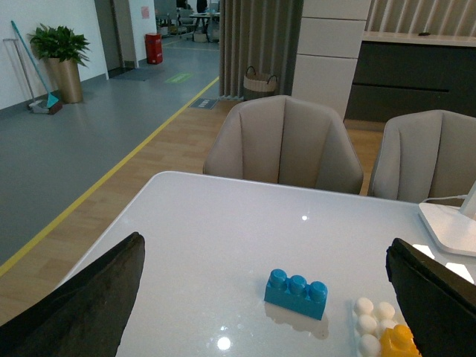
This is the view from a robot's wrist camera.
<question>What's the camera's distance to the blue brick? Give it in m.</question>
<answer>0.45 meters.</answer>
<question>how much to nudge the hand left or right for the blue brick
Give it in m.</question>
<answer>0.08 meters to the right.</answer>
